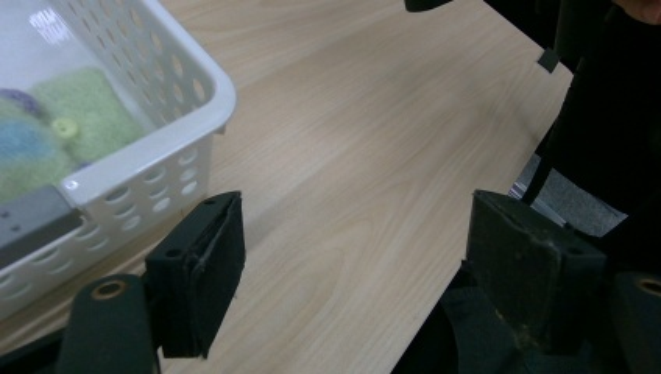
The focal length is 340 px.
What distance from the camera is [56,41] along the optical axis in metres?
0.205

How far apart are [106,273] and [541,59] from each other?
457 millimetres

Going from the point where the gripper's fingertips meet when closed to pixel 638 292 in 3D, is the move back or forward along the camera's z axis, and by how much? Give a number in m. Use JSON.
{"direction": "back", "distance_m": 0.056}

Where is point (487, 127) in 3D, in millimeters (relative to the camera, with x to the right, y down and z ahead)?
(139, -52, 296)

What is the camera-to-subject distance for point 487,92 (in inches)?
12.66

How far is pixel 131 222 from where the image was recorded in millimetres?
150

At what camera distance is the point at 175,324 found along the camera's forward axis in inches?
2.56

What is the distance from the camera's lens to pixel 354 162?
23.1cm

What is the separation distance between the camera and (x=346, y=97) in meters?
0.260

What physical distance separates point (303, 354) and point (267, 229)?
6.7 cm

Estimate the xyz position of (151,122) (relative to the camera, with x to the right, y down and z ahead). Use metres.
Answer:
(-0.101, -0.037, 0.193)

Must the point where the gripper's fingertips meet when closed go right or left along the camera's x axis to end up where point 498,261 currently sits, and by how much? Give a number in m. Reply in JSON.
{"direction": "right", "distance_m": 0.031}

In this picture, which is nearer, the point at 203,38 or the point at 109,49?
the point at 109,49

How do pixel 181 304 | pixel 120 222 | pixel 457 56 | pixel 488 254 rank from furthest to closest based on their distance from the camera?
pixel 457 56, pixel 120 222, pixel 488 254, pixel 181 304

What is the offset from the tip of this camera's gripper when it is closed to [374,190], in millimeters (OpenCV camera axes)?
(20, -4, 112)

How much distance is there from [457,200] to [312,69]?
148 mm

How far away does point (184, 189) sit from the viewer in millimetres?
164

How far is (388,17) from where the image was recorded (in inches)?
13.20

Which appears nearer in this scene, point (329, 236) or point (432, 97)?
point (329, 236)

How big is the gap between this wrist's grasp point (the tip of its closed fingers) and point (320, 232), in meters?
0.089

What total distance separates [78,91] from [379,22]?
0.264 meters

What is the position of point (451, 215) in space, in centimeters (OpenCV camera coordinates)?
(8.5, 2.1, 23.5)

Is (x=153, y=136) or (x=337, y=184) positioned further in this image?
(x=337, y=184)

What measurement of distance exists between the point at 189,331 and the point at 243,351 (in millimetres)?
104

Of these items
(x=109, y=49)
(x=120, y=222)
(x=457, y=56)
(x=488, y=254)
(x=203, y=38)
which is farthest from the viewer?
(x=457, y=56)

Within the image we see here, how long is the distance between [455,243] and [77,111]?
223mm

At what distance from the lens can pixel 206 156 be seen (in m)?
0.152
